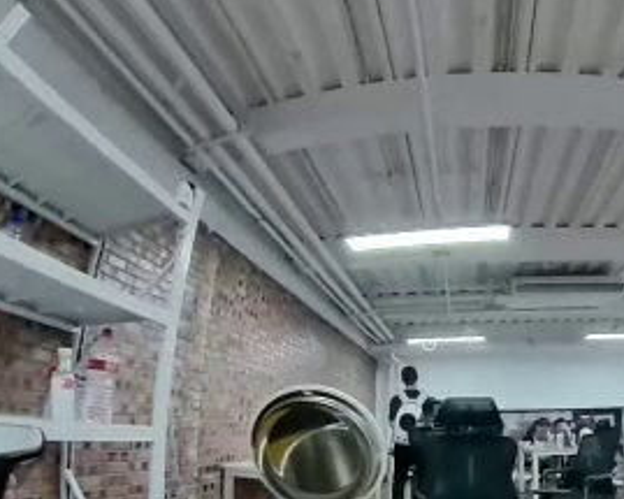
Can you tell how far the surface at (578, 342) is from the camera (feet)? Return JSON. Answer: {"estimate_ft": 11.7}
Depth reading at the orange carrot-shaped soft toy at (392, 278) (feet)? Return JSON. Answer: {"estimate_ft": null}
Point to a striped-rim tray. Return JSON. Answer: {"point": null}
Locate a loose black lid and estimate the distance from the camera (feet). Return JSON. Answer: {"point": null, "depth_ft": null}
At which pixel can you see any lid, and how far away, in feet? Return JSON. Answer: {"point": [312, 453], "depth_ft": 0.9}
